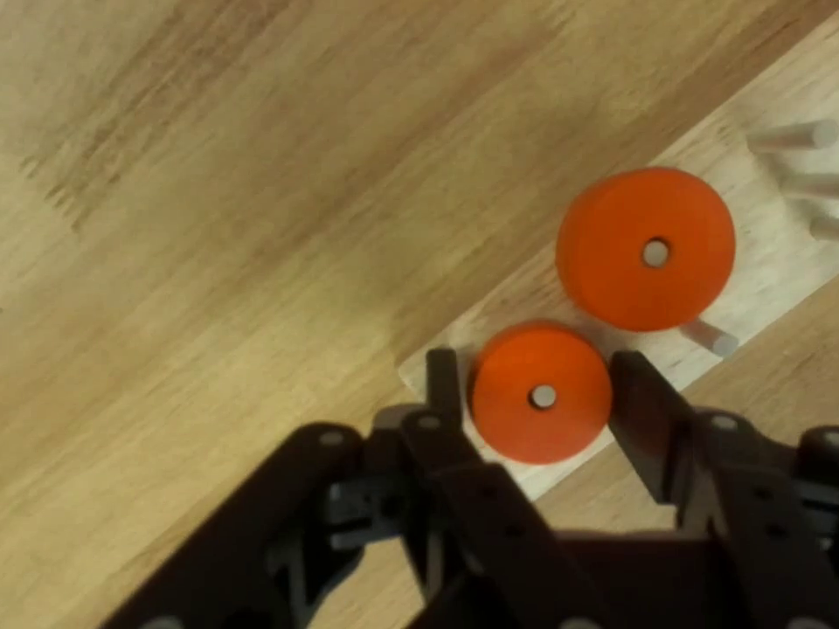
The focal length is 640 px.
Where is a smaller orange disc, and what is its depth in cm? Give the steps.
Location: (540, 437)
Edge pixels: (528, 323), (551, 463)
Size in the image = sqrt((551 - 528)^2 + (463 - 323)^2) = 142 px
True size ≈ 3.6 cm
Depth = focal length * true size / size in the image = 640 * 3.6 / 142 = 16.2 cm
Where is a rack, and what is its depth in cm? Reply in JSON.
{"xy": [763, 263], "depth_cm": 17.2}
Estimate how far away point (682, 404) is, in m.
0.134
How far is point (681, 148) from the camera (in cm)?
16.6
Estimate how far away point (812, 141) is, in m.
0.144
